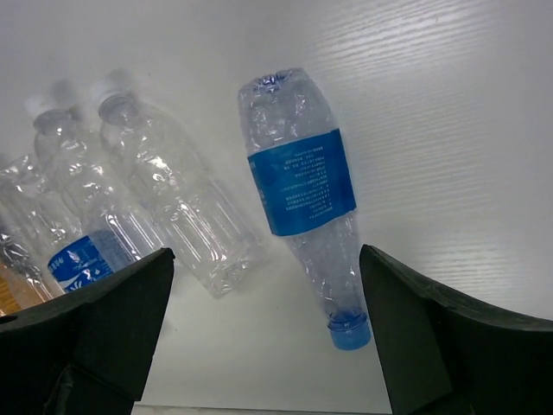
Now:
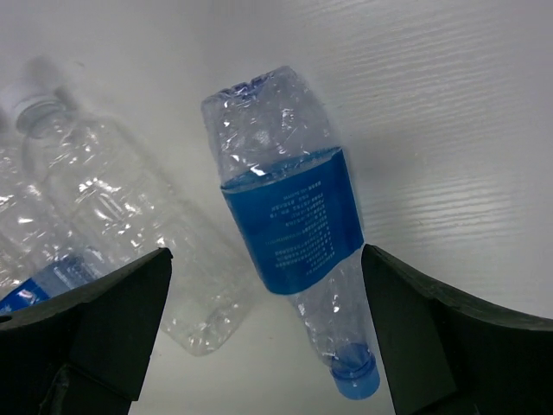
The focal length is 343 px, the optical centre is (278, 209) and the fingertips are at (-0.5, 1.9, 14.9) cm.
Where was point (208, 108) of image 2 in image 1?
[244, 94]
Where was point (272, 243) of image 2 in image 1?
[284, 190]
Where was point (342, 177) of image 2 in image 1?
[339, 149]
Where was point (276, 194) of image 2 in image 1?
[289, 152]
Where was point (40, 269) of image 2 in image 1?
[96, 225]
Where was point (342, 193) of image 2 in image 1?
[339, 160]
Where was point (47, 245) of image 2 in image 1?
[105, 204]
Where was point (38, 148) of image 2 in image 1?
[110, 131]
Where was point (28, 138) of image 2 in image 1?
[104, 123]
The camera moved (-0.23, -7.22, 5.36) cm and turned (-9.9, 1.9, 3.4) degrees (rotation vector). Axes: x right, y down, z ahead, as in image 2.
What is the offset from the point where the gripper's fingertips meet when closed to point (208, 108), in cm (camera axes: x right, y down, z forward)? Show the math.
Match in image 1: (244, 94)
Lens distortion: small
Corrected for the turn = (244, 94) rotated by (9.9, -1.9, -3.4) degrees = (220, 25)
Disparity in y = 25 - 108 = -83 px
Pixels from centre = 25 - 209 = -184 px
Depth = (focal length × move down - pixels from centre × move ahead) / disparity = (343 × (-7.22) - (-184) × 5.36) / (-83) = (-2476.46 - (-986.24)) / (-83) = -1490.22 / (-83) = 18.0 cm
Right of the camera = (x - centre x) × depth / focal length = (208 - 278) × 18.0 / 343 = -3.7 cm
Down from the camera = (y - centre y) × depth / focal length = (108 - 209) × 18.0 / 343 = -5.3 cm
From the fingertips = (right, down, depth) - fingertips = (-3.7, -5.3, 18.0) - (-0.5, 1.9, 14.9) = (-3.2, -7.2, 3.1) cm
Between the fingers? no
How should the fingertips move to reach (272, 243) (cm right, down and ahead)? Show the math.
Match in image 1: (284, 190)
Lens distortion: small
Corrected for the turn = (284, 190) rotated by (9.9, -1.9, -3.4) degrees = (270, 129)
Disparity in y = 129 - 243 = -114 px
Pixels from centre = 129 - 209 = -80 px
Depth = (focal length × move down - pixels from centre × move ahead) / disparity = (343 × (-7.22) - (-80) × 5.36) / (-114) = (-2476.46 - (-428.8)) / (-114) = -2047.66 / (-114) = 18.0 cm
Right of the camera = (x - centre x) × depth / focal length = (272 - 278) × 18.0 / 343 = -0.3 cm
Down from the camera = (y - centre y) × depth / focal length = (243 - 209) × 18.0 / 343 = 1.8 cm
From the fingertips = (right, down, depth) - fingertips = (-0.3, 1.8, 18.0) - (-0.5, 1.9, 14.9) = (0.2, -0.1, 3.1) cm
Between the fingers? no
